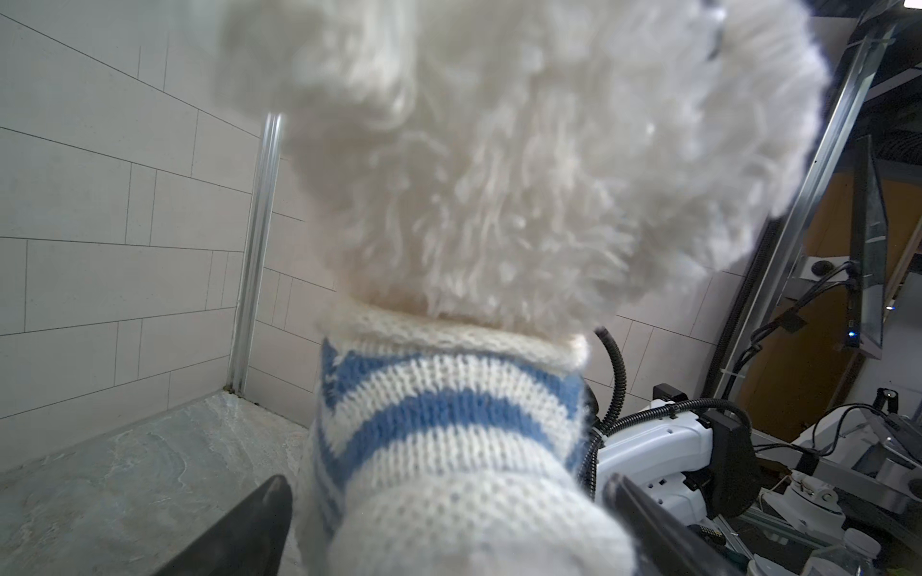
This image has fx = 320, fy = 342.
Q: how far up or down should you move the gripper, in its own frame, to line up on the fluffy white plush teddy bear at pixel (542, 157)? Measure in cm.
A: Up 8.4 cm
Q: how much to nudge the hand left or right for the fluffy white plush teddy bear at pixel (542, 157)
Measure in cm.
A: Right 2.0 cm
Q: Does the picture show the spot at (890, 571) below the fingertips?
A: Yes
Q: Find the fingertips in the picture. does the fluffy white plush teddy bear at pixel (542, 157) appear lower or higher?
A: Higher
